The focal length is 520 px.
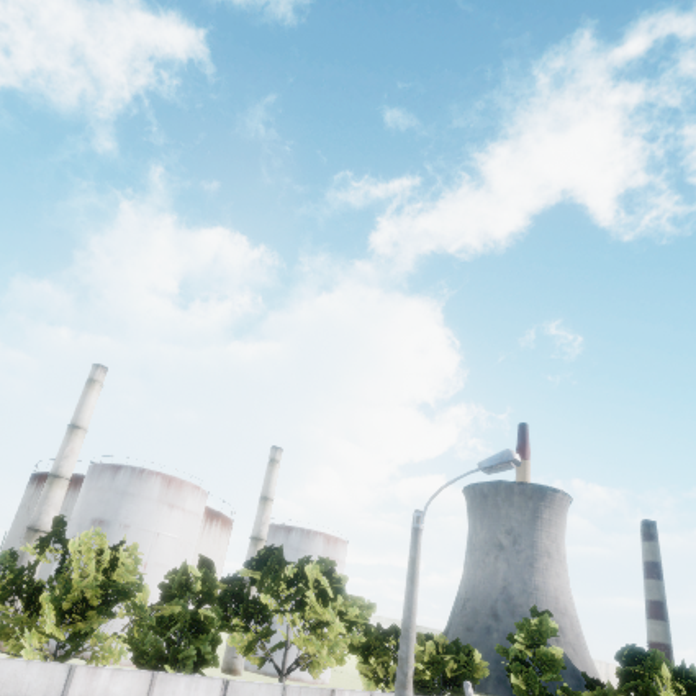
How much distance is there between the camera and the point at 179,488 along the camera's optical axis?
5063 cm

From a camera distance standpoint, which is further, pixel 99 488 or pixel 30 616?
pixel 99 488

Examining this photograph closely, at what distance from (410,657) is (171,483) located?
44.3 meters

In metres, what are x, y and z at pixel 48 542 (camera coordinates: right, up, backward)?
(-11.23, -7.38, -17.91)

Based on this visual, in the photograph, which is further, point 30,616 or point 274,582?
point 274,582

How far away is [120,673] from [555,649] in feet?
116

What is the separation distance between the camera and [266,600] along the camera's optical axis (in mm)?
25621

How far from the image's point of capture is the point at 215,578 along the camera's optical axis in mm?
23281

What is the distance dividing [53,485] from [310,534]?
32.9m

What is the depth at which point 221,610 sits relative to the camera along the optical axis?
23627mm

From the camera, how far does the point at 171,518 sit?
49.1m

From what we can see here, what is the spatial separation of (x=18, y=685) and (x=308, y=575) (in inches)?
572

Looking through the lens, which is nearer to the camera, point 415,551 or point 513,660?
point 415,551

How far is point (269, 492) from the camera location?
6101cm

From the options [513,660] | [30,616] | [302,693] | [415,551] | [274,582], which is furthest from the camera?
[513,660]

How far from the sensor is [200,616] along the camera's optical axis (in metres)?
22.6

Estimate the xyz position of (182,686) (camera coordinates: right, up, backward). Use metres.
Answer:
(-5.77, -11.82, -16.64)

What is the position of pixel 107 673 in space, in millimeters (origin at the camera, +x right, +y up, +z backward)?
(-7555, -10268, -14838)

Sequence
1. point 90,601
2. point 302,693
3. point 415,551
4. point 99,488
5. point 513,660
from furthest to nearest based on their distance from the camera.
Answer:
point 99,488 → point 513,660 → point 302,693 → point 90,601 → point 415,551

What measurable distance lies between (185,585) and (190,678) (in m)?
6.58

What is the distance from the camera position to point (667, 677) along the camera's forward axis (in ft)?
118

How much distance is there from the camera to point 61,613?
1522 centimetres

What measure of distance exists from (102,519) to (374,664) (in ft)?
102
